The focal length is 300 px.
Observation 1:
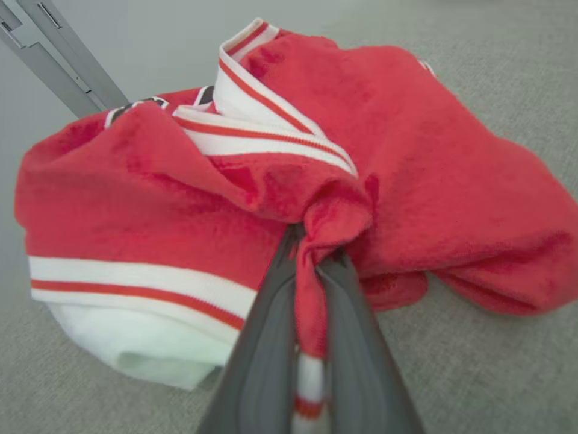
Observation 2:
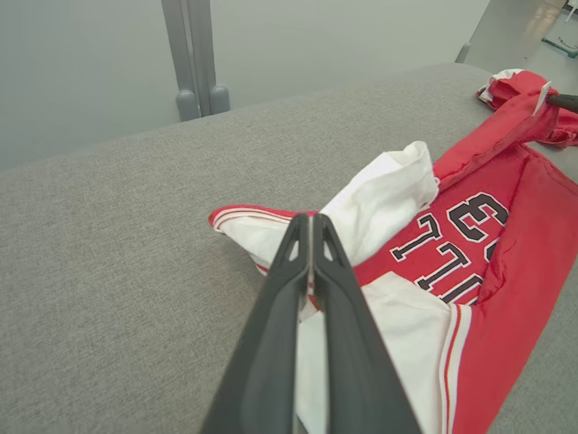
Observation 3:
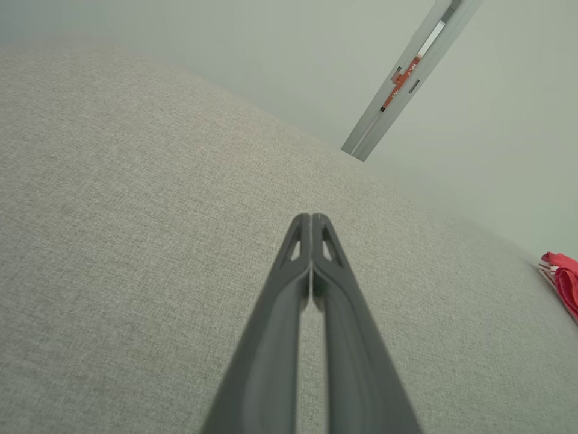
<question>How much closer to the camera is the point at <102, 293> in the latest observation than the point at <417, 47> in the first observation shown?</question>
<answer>6.8 centimetres</answer>
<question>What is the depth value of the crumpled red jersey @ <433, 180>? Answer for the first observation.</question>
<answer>approx. 10.3 centimetres</answer>
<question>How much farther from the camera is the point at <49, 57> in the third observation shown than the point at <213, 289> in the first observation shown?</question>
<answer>21.7 centimetres</answer>
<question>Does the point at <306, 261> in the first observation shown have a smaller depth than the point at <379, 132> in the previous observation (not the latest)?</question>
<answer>yep</answer>
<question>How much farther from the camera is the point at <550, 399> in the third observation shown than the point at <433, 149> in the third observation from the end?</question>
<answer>17.4 centimetres</answer>
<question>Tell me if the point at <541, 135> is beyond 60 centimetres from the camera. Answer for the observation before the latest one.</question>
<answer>nope</answer>
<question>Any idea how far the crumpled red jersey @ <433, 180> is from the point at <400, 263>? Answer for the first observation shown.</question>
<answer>approx. 3.2 centimetres</answer>
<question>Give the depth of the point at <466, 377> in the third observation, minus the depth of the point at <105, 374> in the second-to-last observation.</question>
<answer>6.9 centimetres</answer>
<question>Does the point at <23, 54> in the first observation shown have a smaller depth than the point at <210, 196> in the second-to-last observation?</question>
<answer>nope</answer>
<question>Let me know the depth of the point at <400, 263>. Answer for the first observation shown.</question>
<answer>approx. 10.1 centimetres</answer>
